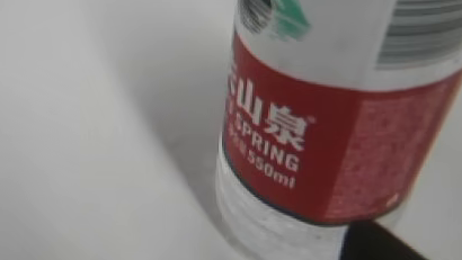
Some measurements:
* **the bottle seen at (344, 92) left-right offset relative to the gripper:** 1.6 inches right
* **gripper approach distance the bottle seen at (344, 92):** 0.6 inches
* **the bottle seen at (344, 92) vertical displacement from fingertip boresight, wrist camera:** 1.1 inches up
